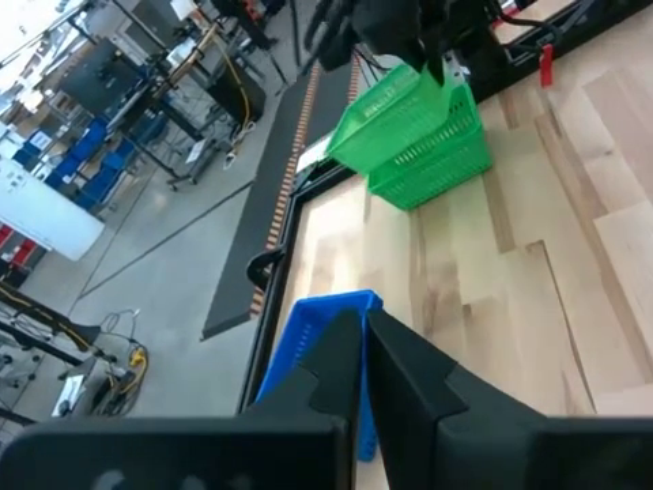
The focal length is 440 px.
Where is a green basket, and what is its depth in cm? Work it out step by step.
Location: (446, 158)
Edges: (395, 205), (479, 120)
Size in the image = √((479 - 395)² + (205 - 120)²) = 120 px
Real size ≈ 14.1 cm
Distance from the camera = focal length · real size / size in the image = 440 · 14.1 / 120 = 51.7 cm
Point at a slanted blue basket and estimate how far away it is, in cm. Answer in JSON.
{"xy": [313, 312], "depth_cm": 48.1}
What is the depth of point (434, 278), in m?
0.476
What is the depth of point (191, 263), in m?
3.357
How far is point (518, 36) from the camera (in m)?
0.617
